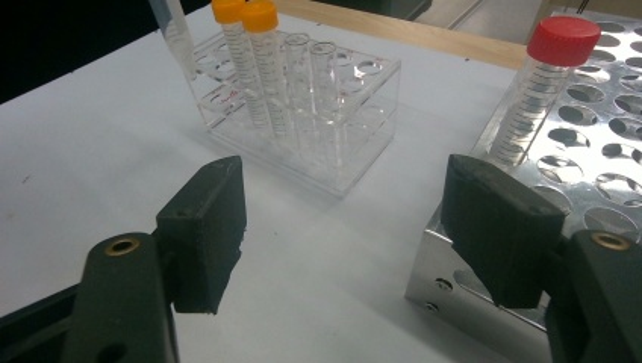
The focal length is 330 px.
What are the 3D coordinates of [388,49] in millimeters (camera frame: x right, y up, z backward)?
(80, 156, -382)

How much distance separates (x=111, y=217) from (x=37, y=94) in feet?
0.792

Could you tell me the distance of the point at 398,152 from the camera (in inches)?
10.73

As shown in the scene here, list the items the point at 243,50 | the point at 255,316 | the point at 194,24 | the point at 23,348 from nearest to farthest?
the point at 23,348, the point at 255,316, the point at 243,50, the point at 194,24

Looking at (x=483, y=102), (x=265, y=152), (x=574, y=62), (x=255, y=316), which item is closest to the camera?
(x=574, y=62)

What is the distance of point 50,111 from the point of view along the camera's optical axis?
13.77 inches

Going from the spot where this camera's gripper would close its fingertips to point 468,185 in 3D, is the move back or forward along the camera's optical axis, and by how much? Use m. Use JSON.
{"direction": "back", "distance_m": 0.026}

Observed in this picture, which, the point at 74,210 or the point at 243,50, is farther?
the point at 74,210

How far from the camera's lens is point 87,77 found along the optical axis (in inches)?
15.40

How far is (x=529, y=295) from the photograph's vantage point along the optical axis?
2.91 inches

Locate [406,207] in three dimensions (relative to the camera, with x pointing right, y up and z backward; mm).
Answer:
(62, -18, -236)

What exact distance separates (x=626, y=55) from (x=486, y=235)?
0.223 m

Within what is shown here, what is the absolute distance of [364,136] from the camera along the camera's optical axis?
243 mm

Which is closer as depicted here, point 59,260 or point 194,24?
point 59,260

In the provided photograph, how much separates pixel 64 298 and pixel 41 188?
28.1cm

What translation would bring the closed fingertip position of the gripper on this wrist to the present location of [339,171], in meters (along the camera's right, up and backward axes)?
(0.005, 0.016, -0.126)

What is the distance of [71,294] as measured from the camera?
0.215 feet

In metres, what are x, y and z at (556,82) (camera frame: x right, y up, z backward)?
(0.092, 0.039, -0.127)

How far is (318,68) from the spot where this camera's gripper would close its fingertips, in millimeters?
104

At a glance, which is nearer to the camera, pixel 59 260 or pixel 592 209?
pixel 592 209

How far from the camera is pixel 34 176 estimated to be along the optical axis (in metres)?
0.285

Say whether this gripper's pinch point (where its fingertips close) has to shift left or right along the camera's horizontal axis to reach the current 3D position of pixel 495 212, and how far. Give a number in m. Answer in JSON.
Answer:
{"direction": "right", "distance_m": 0.033}

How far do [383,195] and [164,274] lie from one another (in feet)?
0.638

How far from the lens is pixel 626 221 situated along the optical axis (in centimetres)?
13.3

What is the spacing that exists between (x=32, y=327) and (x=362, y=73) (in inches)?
8.33

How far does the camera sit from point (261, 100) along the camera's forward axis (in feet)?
0.766

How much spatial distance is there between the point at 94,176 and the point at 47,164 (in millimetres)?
56
